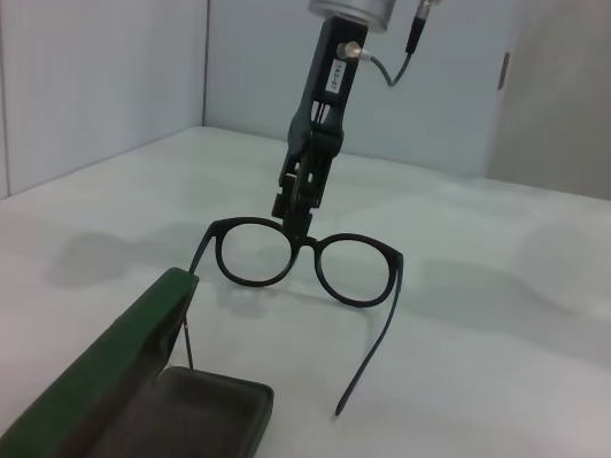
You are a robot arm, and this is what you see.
Input: From this vantage point, how far off is the point at (60, 442)?
Output: roughly 23.9cm
Input: Need depth of the point at (394, 312) from the camera.
Output: roughly 51.9cm
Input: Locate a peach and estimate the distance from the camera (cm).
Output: I can't tell, because I don't see any peach.
